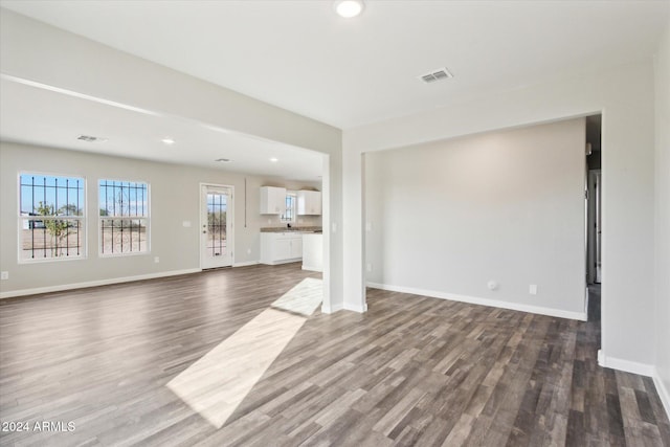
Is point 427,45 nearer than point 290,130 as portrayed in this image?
Yes

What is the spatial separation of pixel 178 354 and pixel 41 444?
1250 millimetres

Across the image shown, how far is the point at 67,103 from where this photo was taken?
356cm

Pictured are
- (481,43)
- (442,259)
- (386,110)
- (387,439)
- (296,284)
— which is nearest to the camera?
(387,439)

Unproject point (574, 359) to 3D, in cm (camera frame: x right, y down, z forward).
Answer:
(216, 123, 292)

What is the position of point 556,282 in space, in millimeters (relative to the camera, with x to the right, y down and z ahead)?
(2827, 749, 4141)

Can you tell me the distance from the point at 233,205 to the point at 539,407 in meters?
8.02

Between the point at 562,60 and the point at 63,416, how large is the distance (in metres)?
4.49

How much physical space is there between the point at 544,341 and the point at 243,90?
13.0 ft

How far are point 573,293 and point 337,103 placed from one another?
3.70 meters

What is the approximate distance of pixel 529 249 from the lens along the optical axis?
434 centimetres

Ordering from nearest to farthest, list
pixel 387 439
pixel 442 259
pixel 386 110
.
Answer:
pixel 387 439, pixel 386 110, pixel 442 259

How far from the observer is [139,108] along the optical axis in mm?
2520

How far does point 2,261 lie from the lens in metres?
5.34

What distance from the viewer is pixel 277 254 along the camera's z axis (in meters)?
9.22

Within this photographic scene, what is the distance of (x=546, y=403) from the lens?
7.34 feet

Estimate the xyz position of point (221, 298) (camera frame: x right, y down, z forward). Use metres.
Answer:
(-1.84, 1.22, 5.25)

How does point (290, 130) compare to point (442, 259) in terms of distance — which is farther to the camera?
point (442, 259)

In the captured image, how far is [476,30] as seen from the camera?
2.21m

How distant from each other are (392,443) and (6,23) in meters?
3.35

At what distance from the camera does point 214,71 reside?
278 cm

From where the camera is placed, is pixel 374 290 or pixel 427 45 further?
pixel 374 290

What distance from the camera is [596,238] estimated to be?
6.25m
